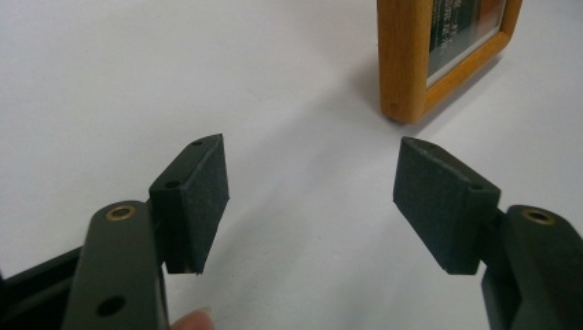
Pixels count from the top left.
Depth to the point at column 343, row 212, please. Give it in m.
0.139m
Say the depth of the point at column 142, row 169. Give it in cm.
13.9cm
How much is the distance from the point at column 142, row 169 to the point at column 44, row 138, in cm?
5.1cm
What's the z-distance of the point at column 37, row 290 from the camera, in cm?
6.0cm
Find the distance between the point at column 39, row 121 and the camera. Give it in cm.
14.7cm
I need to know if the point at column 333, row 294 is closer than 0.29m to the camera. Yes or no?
yes
